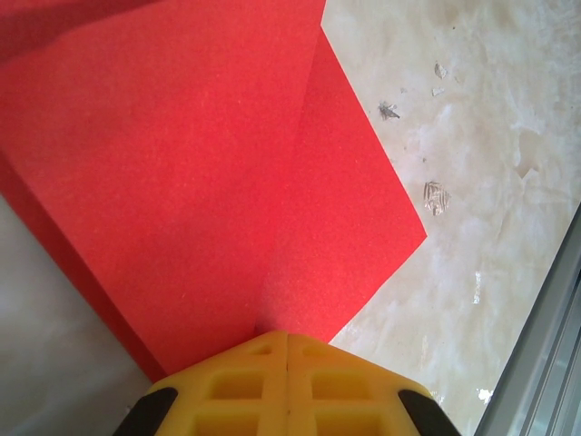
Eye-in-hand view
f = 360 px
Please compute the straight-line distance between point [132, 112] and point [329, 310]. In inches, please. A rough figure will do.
Best guess: 3in.

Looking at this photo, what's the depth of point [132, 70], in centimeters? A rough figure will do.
Approximately 7cm.

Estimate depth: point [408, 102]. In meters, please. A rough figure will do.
That's 0.14m.

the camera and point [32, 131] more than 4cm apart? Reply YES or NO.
YES

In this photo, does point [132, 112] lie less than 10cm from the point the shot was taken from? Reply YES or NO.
YES

